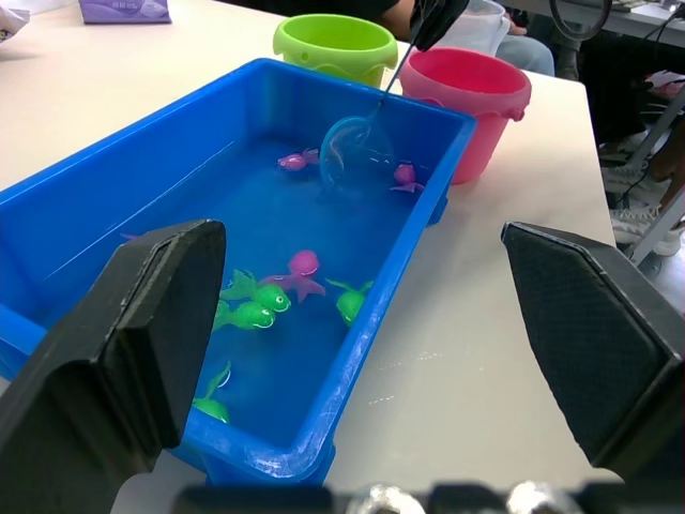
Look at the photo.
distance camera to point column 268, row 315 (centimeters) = 22.2
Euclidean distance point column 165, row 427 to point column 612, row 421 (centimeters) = 7.0
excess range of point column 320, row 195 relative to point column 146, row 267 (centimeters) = 26.4
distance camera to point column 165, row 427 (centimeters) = 6.7
